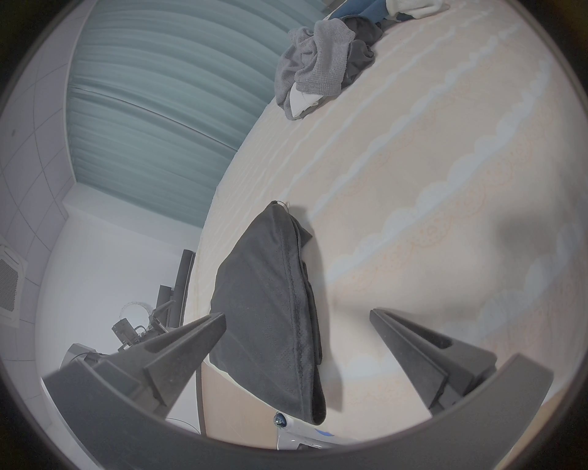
Pixel (x=319, y=374) is it farther from camera than pixel (x=197, y=199)? Answer: No.
Depth estimate for pixel (x=382, y=134), please. Answer: About 0.125 m.
How far are pixel (x=319, y=374) and pixel (x=326, y=101) from each other? Answer: About 0.385 m.
What's the range from the camera to pixel (x=389, y=292)? Answer: About 0.088 m.
Out of pixel (x=332, y=150) and pixel (x=326, y=101), which one is the farther away? Answer: Pixel (x=326, y=101).
